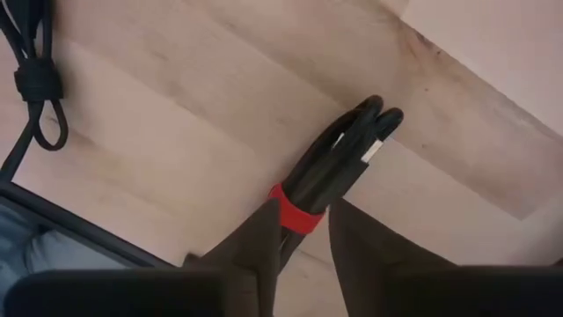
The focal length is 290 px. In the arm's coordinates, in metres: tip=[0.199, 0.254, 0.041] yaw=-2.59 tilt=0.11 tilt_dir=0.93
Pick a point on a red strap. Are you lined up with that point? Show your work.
Red strap: pixel (300, 221)
Spot straight below the gripper: (308, 175)
Error right in the picture ~ -0.002 m
Error up in the picture ~ -0.023 m
Picture right, in the arm's axes = (cos(yaw), sin(yaw)) = (cos(-2.59), sin(-2.59)) = (-0.852, -0.524)
Picture up, in the arm's axes = (-sin(yaw), cos(yaw)) = (0.524, -0.852)
Move = error right * picture right + error up * picture up = -0.002 * (-0.852, -0.524) + (-0.023) * (0.524, -0.852) = (-0.010, 0.021) m
New position = tip + move = (0.199, 0.254) + (-0.010, 0.021) = (0.189, 0.275) m
Distance to move = sqrt((-0.010)**2 + 0.021**2) = 0.023 m
Lined up (within 0.02 m)? 0.023 >= 0.02, so no
